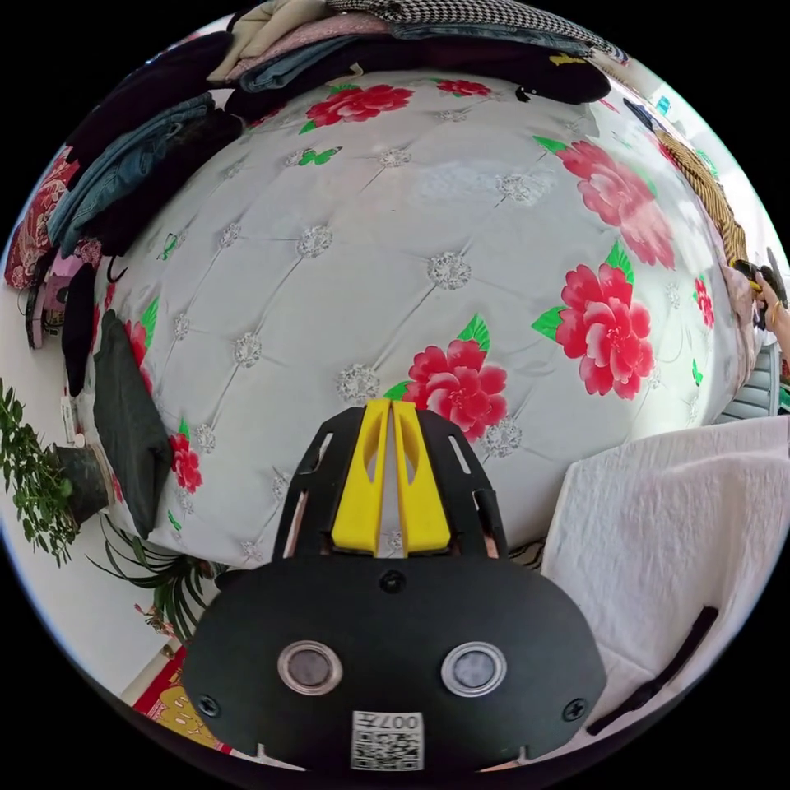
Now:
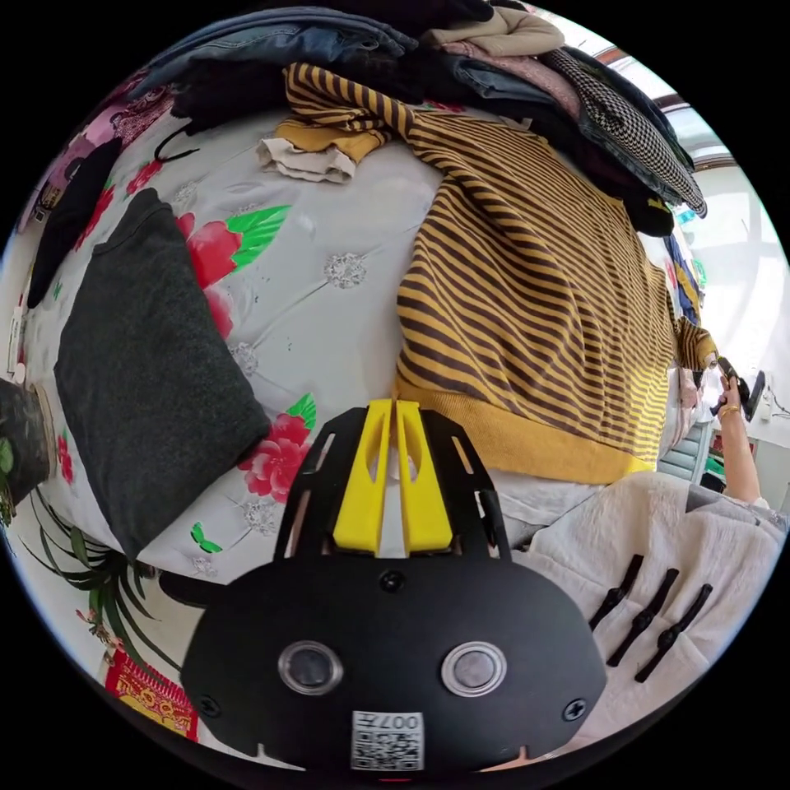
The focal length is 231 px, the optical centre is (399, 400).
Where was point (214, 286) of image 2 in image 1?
[143, 364]
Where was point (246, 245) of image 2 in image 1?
[148, 332]
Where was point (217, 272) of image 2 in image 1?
[141, 355]
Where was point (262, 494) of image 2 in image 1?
[182, 488]
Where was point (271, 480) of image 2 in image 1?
[182, 478]
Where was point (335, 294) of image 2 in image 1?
[178, 346]
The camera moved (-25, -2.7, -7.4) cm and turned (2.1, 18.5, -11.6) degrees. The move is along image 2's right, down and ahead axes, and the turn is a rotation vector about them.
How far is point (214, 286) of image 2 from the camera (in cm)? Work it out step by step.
In image 1: (143, 364)
Lens distortion: too large to triangulate
Estimated depth ≈ 15.7 cm
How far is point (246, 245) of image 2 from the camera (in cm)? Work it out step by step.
In image 1: (148, 332)
Lens distortion: too large to triangulate
Estimated depth ≈ 16.0 cm
